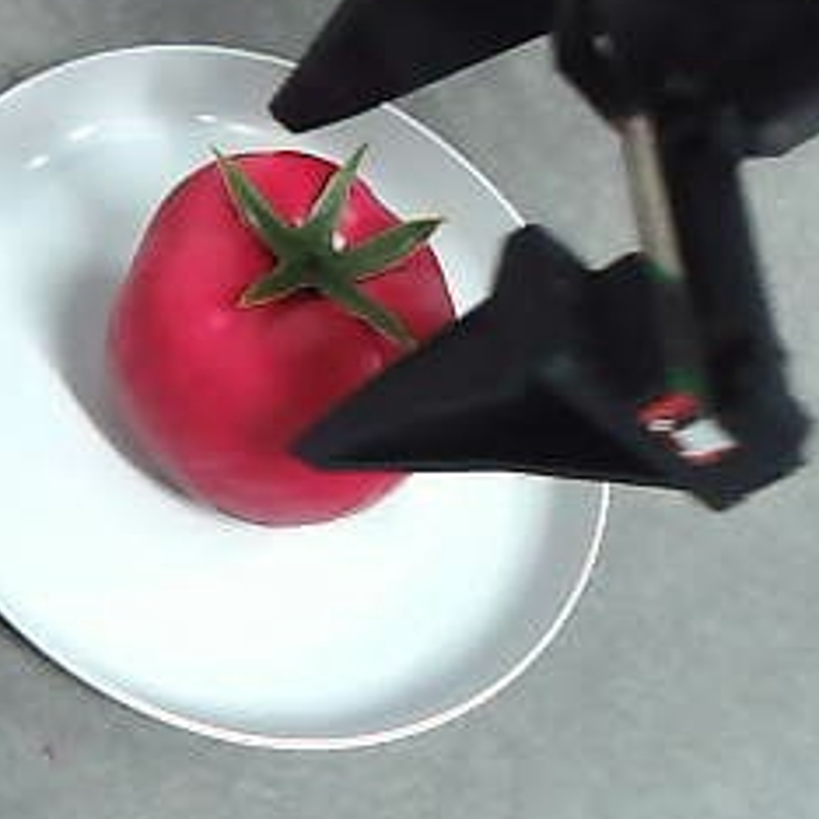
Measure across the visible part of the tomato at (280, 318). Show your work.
Physical size ≈ 7.9 cm
Edge pixels: (221, 508), (328, 167)
Apparent size = √((328 − 221)² + (508 − 167)²) = 357 px
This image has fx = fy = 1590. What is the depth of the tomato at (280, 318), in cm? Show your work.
Depth = focal length × physical size / apparent size = 1590 × 7.9 / 357 = 35.2 cm
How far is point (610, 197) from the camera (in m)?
0.47
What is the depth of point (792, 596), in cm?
44.7
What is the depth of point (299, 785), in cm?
37.5
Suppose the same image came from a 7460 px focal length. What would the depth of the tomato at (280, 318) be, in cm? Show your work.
Depth = focal length × physical size / apparent size = 7460 × 7.9 / 357 = 165.1 cm
